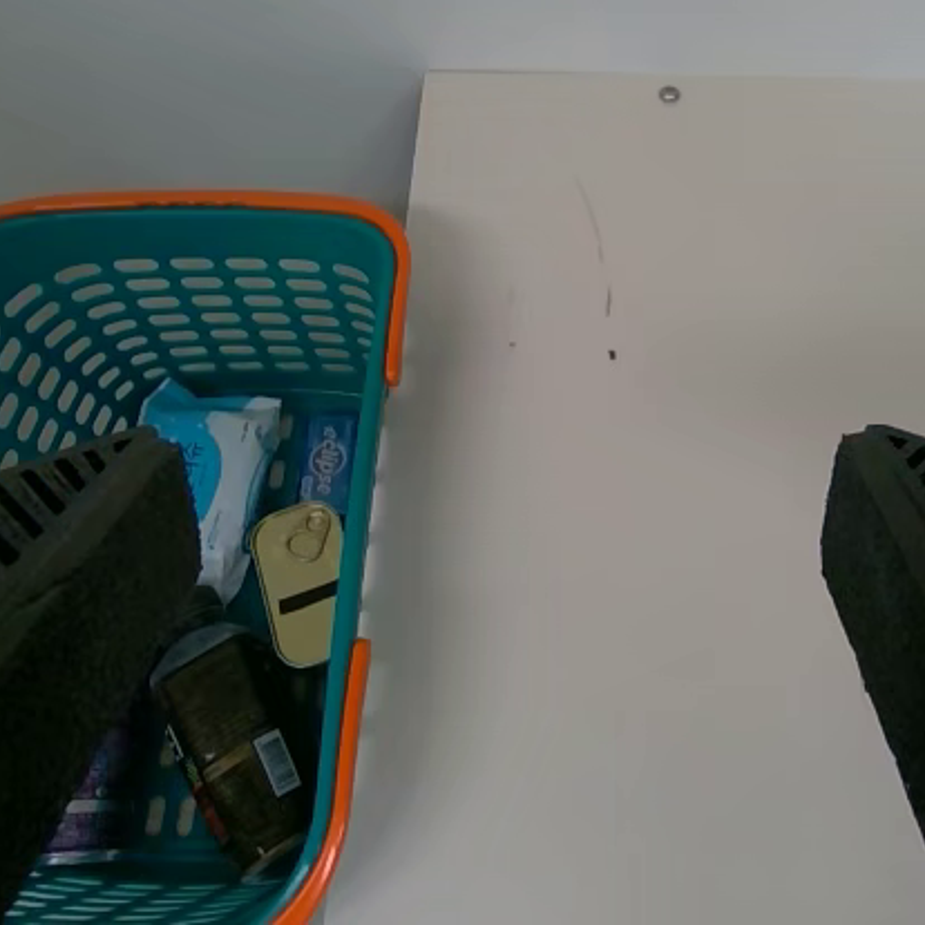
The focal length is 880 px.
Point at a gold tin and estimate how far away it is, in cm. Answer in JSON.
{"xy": [300, 582], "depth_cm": 53.3}
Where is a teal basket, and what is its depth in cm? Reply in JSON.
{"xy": [356, 526], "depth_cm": 40.0}
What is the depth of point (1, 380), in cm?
50.3
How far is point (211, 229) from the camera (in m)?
0.513
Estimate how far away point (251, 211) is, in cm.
50.0
